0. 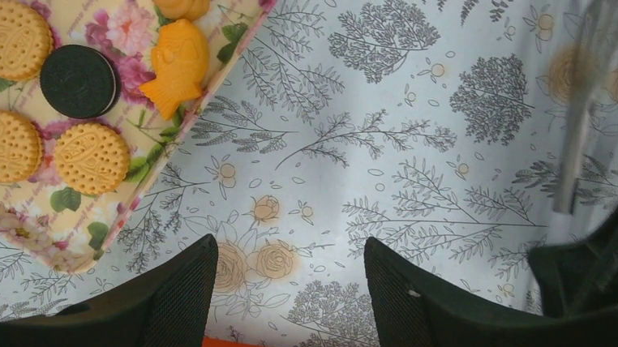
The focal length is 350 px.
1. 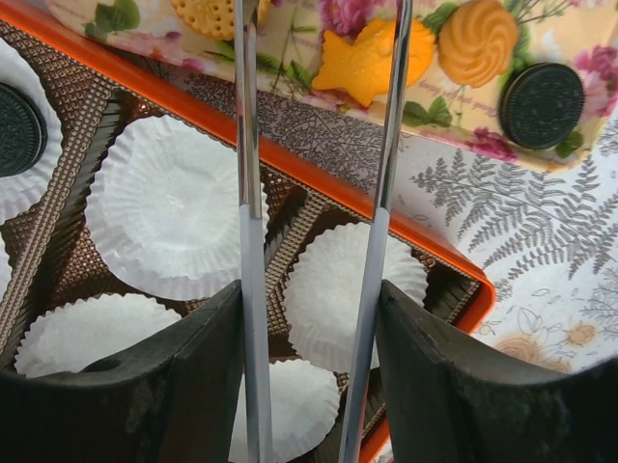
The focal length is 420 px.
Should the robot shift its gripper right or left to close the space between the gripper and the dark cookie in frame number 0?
Left.

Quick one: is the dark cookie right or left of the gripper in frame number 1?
Right.

